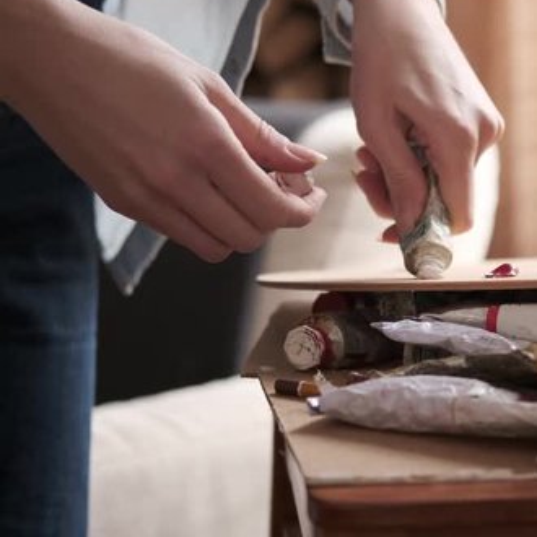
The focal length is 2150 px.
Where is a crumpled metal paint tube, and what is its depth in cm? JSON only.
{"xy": [428, 230], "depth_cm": 124.4}
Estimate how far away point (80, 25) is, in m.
1.055
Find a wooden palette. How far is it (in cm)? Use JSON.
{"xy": [475, 277], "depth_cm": 117.8}
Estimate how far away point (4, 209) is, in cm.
138.3
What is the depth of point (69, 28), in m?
1.054
